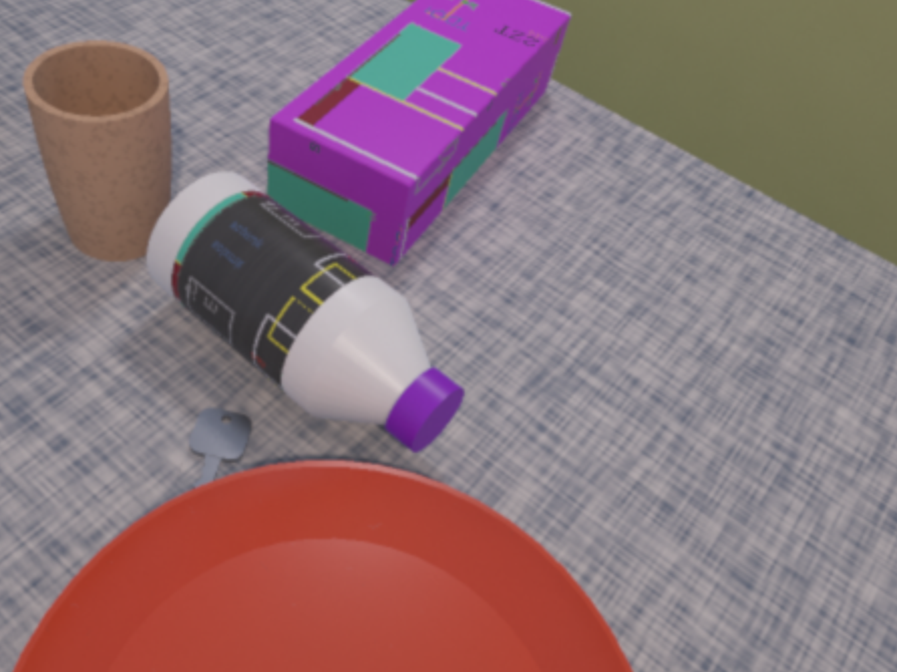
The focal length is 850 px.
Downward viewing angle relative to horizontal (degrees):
48
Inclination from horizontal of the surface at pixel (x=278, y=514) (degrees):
45
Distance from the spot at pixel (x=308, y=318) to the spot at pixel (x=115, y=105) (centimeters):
14.6
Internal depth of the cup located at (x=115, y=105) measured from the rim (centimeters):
7.3
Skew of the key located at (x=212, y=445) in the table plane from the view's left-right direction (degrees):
82
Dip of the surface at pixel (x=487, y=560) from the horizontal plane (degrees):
46
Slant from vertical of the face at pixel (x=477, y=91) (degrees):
89
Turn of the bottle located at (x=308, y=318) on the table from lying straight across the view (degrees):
39
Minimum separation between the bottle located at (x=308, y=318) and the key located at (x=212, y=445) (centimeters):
1.7
